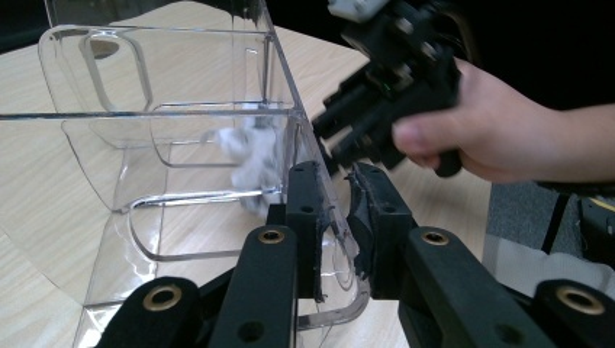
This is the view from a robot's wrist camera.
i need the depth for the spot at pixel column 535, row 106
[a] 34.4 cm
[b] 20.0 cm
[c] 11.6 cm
b
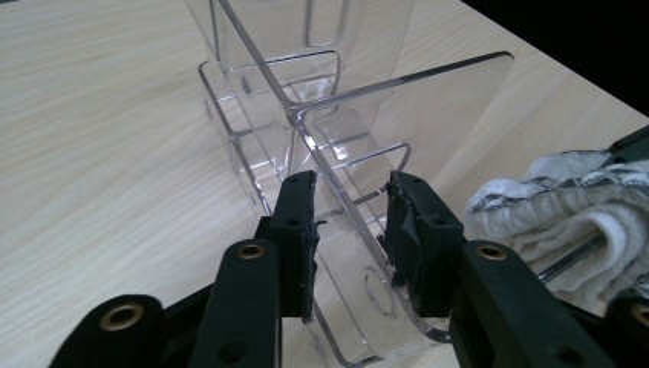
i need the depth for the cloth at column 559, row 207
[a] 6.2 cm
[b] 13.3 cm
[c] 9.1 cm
b
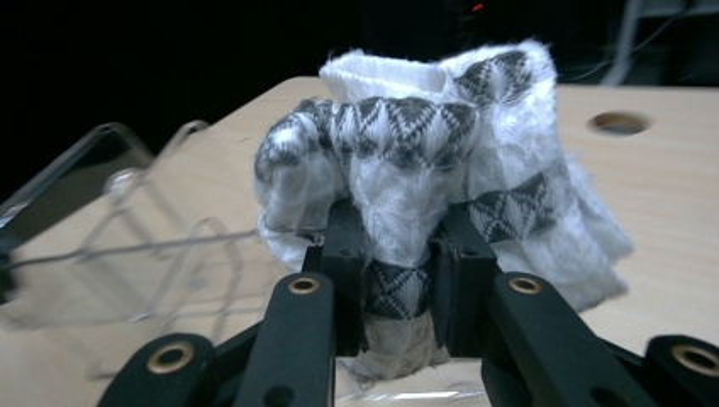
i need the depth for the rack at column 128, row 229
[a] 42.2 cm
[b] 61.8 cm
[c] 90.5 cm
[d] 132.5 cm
a
